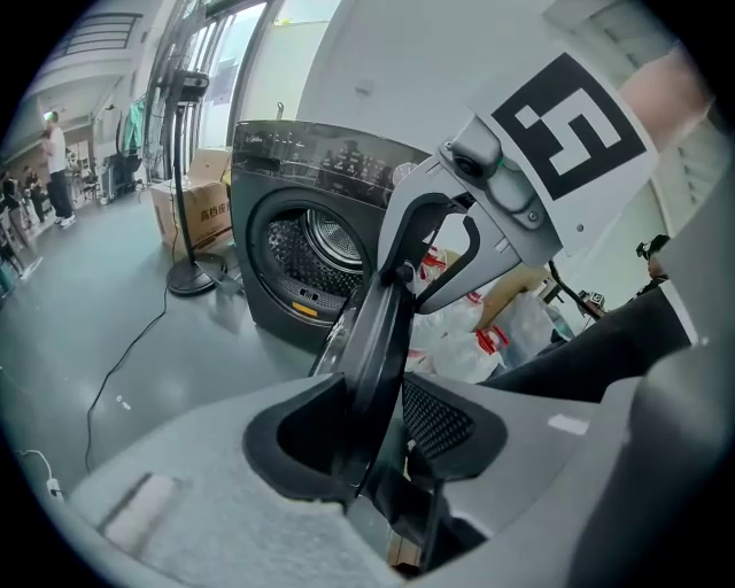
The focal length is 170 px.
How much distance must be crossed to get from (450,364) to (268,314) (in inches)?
32.08

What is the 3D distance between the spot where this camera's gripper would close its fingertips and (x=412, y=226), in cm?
12.0

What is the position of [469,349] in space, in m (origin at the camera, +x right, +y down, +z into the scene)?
(0.405, 0.238, 0.623)

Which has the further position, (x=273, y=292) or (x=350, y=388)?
(x=273, y=292)

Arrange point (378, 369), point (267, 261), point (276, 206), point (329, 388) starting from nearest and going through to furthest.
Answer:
point (329, 388), point (378, 369), point (276, 206), point (267, 261)

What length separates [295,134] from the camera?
282mm

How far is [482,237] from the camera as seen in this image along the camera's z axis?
104 mm

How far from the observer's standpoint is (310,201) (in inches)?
14.96

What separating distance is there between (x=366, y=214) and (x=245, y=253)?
454 mm

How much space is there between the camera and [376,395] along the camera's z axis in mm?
95

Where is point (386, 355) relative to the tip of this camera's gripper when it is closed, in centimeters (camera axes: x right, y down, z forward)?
(0.4, -1.2, -0.3)

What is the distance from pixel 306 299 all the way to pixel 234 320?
50.1 centimetres

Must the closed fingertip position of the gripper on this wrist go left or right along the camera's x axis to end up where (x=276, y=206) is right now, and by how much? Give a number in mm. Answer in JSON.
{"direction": "left", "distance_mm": 256}

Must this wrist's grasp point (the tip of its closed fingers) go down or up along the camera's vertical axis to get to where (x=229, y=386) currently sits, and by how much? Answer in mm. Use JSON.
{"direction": "down", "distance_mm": 349}

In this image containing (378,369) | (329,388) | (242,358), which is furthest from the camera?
(242,358)

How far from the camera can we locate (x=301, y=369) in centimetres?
73.0

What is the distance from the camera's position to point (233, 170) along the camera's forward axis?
1.176 ft

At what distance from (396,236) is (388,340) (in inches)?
3.48

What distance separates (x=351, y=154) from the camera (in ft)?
0.964

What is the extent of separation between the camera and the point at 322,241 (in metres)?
0.606

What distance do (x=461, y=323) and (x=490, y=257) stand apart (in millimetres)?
852

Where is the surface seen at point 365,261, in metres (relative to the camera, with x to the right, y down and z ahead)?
(-0.007, -0.077, 0.448)

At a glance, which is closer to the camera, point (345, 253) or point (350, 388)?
point (350, 388)

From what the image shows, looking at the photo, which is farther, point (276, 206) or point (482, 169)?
point (276, 206)

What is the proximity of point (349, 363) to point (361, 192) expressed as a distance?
34.3 cm

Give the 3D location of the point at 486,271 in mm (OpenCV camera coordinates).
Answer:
(84, -14, 110)

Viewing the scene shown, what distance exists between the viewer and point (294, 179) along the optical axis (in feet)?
1.132
